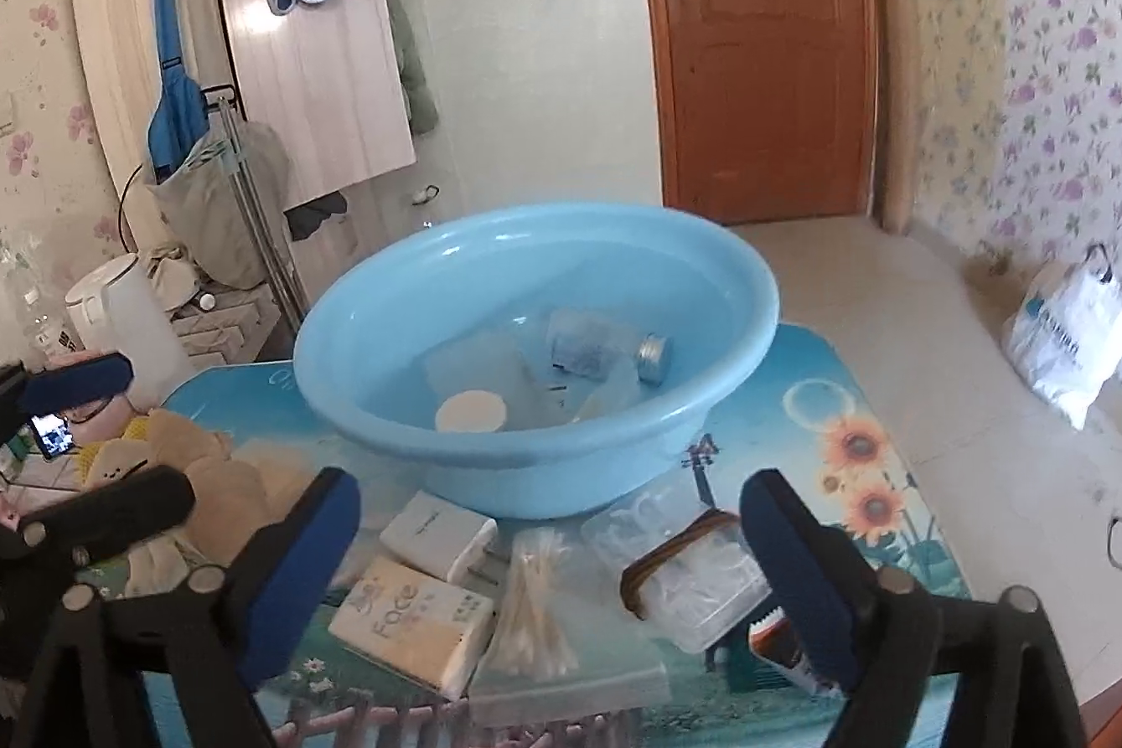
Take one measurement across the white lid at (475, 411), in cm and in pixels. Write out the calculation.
Physical size ≈ 3.8 cm
Endpoints: (436, 411), (507, 411)
Apparent size = 507 - 436 = 71 px
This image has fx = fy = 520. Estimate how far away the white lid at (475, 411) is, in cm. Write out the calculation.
Distance from the camera = focal length × physical size / apparent size = 520 × 3.8 / 71 = 27.8 cm
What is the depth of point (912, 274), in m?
1.38
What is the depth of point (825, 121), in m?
1.58
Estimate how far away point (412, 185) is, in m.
1.62
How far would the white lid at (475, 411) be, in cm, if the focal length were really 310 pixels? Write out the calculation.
Distance from the camera = focal length × physical size / apparent size = 310 × 3.8 / 71 = 16.6 cm
